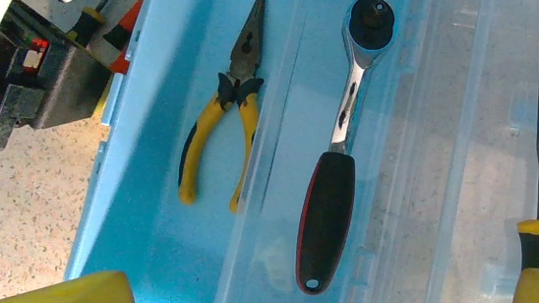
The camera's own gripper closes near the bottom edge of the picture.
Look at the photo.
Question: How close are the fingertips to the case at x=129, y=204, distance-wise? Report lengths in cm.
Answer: approx 19.4 cm

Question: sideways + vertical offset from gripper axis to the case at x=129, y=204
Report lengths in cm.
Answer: left: 12.2 cm / down: 6.9 cm

